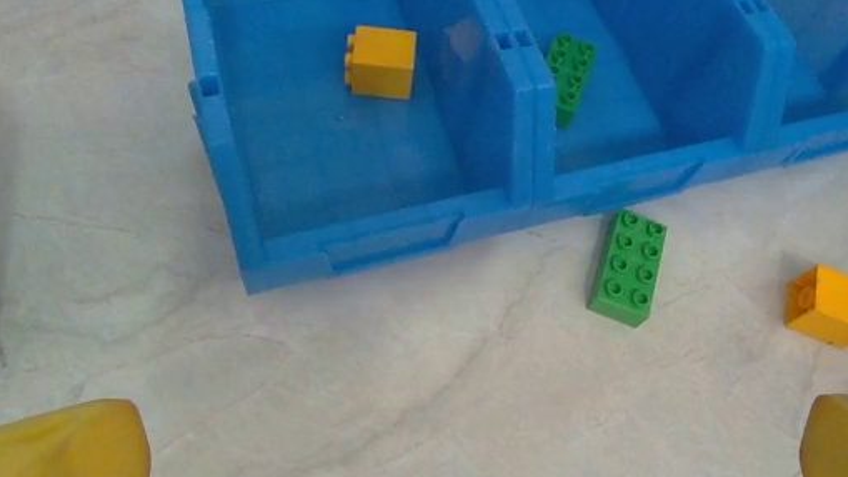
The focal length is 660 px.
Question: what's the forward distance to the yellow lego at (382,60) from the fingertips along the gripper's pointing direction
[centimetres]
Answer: ~33.4 centimetres

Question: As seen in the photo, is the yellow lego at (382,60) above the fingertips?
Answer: yes

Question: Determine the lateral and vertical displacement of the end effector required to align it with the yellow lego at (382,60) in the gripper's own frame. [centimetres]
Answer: left by 5.3 centimetres, down by 3.7 centimetres

